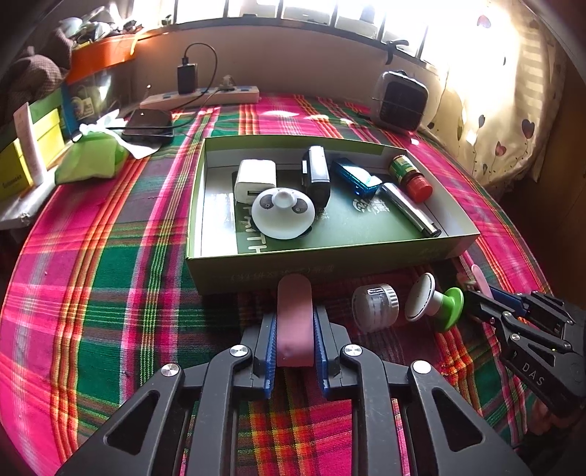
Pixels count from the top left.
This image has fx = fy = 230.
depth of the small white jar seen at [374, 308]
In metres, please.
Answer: 0.112 m
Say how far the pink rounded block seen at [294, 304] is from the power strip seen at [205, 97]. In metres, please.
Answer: 0.445 m
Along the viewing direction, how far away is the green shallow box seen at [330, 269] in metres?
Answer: 0.133 m
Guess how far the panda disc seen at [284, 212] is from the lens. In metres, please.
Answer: 0.155 m
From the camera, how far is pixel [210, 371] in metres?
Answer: 0.066 m
